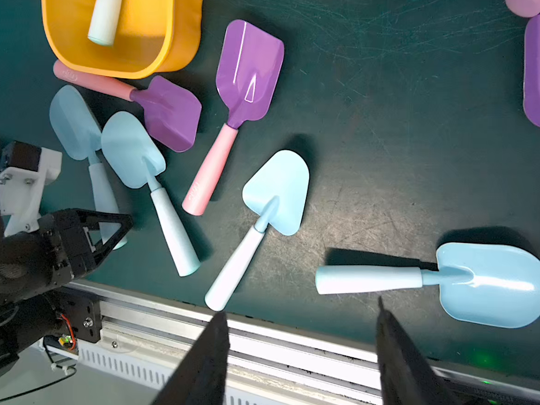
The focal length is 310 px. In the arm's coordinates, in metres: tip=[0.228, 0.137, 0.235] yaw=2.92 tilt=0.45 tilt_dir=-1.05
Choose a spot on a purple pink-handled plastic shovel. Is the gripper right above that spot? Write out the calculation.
Purple pink-handled plastic shovel: at (250, 61)
Where the gripper would land: (369, 184)
Offset right in the image ~ -0.120 m
Offset up in the image ~ 0.112 m
Image right, in the arm's axes = (cos(yaw), sin(yaw)) = (cos(2.92), sin(2.92)) = (-0.976, 0.220)
Image up, in the arm's axes = (-sin(yaw), cos(yaw)) = (-0.220, -0.976)
Move = offset right * image right + offset up * image up = -0.120 * (-0.976, 0.220) + 0.112 * (-0.220, -0.976) = (0.092, -0.136) m
New position = tip + move = (0.228, 0.137) + (0.092, -0.136) = (0.320, 0.001) m
Distance to move = sqrt(0.092**2 + (-0.136)**2) = 0.164 m
Lined up (within 0.02 m)? 0.164 >= 0.02, so no
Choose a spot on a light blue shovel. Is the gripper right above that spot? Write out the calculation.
Light blue shovel: at (494, 282)
Where the gripper would land: (369, 184)
Offset right in the image ~ 0.113 m
Offset up in the image ~ -0.074 m
Image right, in the arm's axes = (cos(yaw), sin(yaw)) = (cos(2.92), sin(2.92)) = (-0.976, 0.220)
Image up, in the arm's axes = (-sin(yaw), cos(yaw)) = (-0.220, -0.976)
Move = offset right * image right + offset up * image up = 0.113 * (-0.976, 0.220) + (-0.074) * (-0.220, -0.976) = (-0.094, 0.097) m
New position = tip + move = (0.228, 0.137) + (-0.094, 0.097) = (0.134, 0.234) m
Distance to move = sqrt((-0.094)**2 + 0.097**2) = 0.135 m
Lined up (within 0.02 m)? 0.135 >= 0.02, so no
